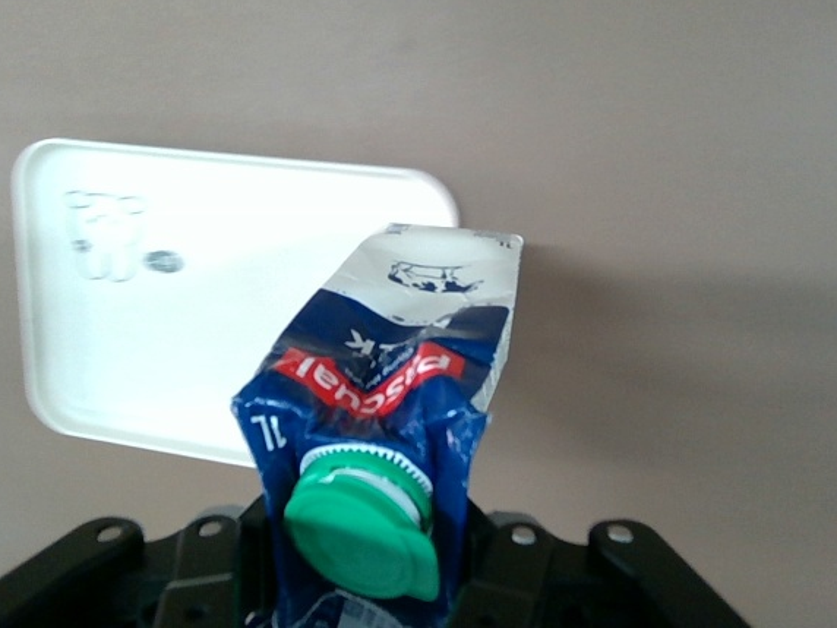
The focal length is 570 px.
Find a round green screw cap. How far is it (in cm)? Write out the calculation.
Position in the image: (357, 511)
Edges: (284, 523), (429, 523)
Size in pixels = 429 - 284 = 145 px
True size ≈ 2.9 cm
Distance from the camera = focal length × true size / size in pixels = 570 × 2.9 / 145 = 11.4 cm
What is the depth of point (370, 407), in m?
0.117
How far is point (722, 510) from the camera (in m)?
0.373
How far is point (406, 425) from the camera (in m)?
0.111
